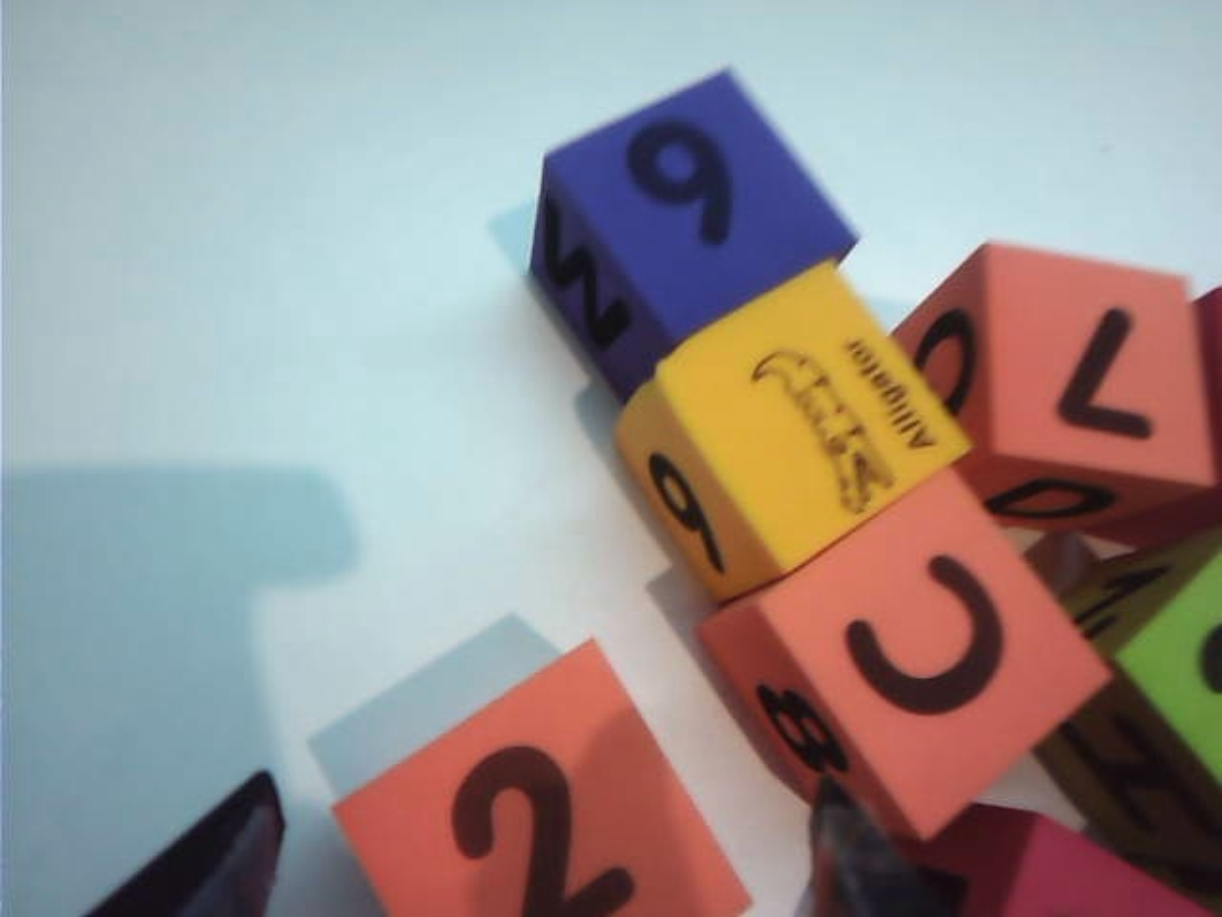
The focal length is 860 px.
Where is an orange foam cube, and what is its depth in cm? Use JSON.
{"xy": [905, 663], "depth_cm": 16.0}
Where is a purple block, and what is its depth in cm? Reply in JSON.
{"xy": [676, 211], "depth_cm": 18.3}
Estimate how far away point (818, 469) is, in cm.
17.0
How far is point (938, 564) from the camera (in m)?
0.17
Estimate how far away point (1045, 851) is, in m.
0.15
